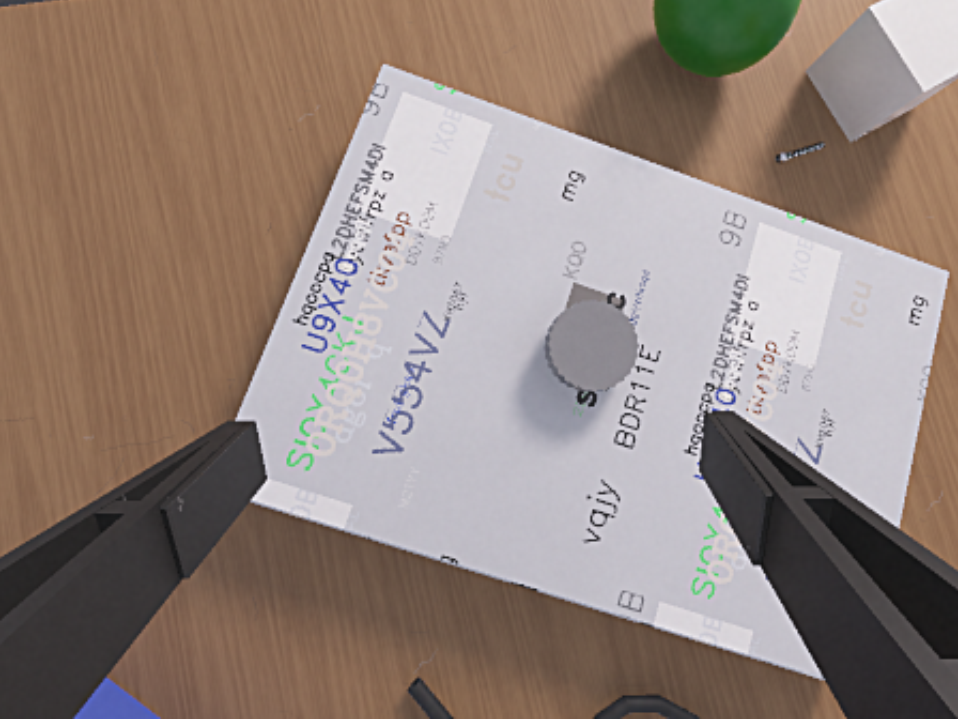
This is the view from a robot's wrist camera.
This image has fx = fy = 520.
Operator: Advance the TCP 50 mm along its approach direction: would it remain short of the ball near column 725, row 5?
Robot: Yep
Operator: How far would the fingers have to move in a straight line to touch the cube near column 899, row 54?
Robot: 223 mm
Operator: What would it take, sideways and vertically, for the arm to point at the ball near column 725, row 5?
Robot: Right by 83 mm and up by 110 mm
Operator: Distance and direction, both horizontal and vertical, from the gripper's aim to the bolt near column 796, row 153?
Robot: Right by 131 mm and up by 60 mm
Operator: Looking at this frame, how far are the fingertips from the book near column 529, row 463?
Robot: 79 mm
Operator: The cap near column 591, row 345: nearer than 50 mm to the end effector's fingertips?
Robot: Nope
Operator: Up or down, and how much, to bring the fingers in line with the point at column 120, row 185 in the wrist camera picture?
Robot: Up by 48 mm
